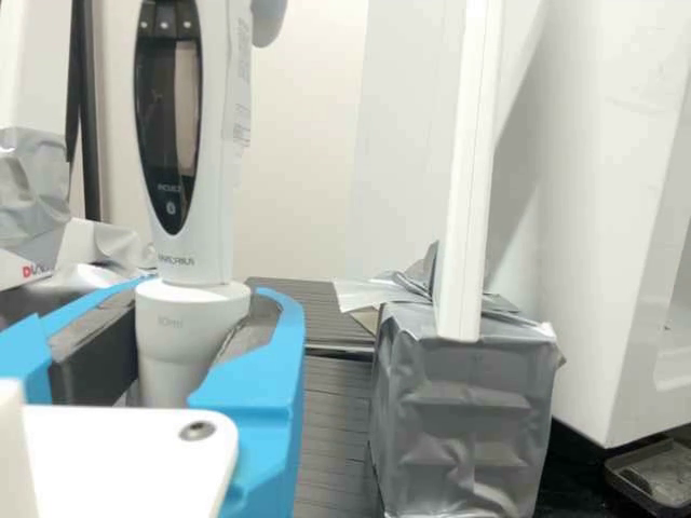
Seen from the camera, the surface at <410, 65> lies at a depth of 17 in.
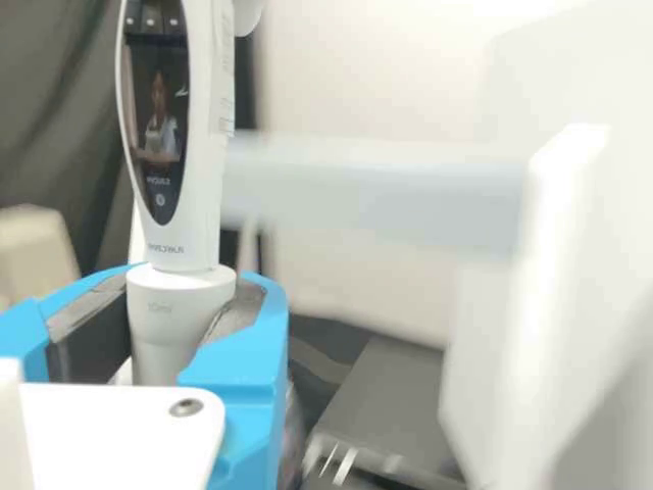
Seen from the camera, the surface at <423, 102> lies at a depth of 37 in.
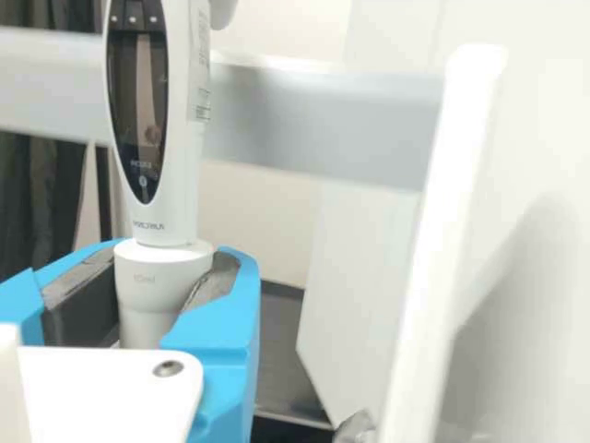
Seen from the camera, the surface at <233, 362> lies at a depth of 3 in.
